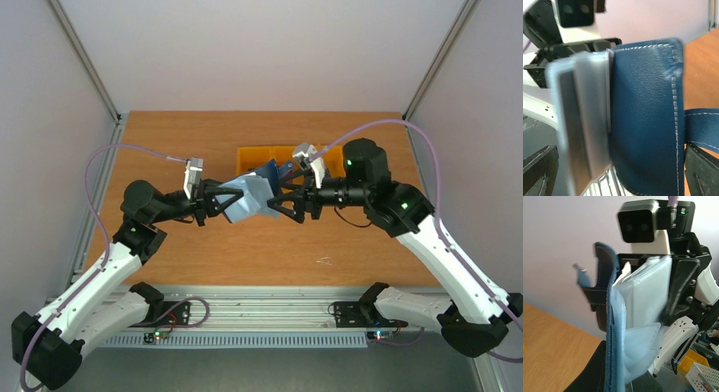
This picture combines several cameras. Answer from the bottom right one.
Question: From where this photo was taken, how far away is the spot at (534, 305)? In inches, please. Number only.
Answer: 31.3

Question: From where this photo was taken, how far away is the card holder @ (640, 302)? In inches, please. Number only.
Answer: 4.3

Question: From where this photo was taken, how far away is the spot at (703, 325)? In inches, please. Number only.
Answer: 18.8

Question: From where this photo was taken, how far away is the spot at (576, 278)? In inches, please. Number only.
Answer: 29.6

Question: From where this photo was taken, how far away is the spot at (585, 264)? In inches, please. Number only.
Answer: 28.9

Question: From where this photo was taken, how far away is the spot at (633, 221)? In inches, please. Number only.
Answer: 7.2

